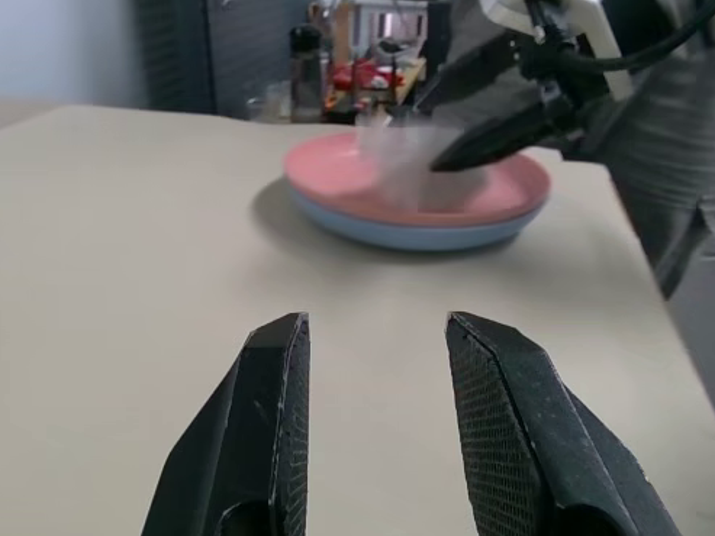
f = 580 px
Are the camera and the light blue plate seen at column 421, row 233 less than 900 millimetres apart? Reply YES or NO.
Answer:
YES.
Depth of the surface at column 534, row 316 from the viewer? Answer in a sentence.
Answer:
Looking through the camera, the surface at column 534, row 316 is about 310 millimetres away.
I need to know: is the surface at column 235, row 239 over 100 millimetres from the camera? Reply YES or NO.
Answer:
YES.
Which object has the greater depth, the surface at column 534, row 38 or the surface at column 389, row 119? Answer in a sentence.
Answer:
Of the surface at column 534, row 38 and the surface at column 389, row 119, the one farther from the camera is the surface at column 389, row 119.
From where this photo was taken, how far away is the surface at column 498, row 465? Answer in a sentence.
Answer:
The surface at column 498, row 465 sits 72 millimetres from the camera.
What depth does the camera see the surface at column 277, row 412 at? Answer in a sentence.
Answer:
The depth of the surface at column 277, row 412 is 67 millimetres.
Can you estimate how far the light blue plate seen at column 421, row 233 is from the surface at column 277, row 412? Answer in a sentence.
Answer:
The Euclidean distance from the surface at column 277, row 412 to the light blue plate seen at column 421, row 233 measures 288 millimetres.
What is the distance between the camera and the surface at column 219, row 507? Answer in a sentence.
Answer:
The distance from the camera to the surface at column 219, row 507 comes out to 57 millimetres.
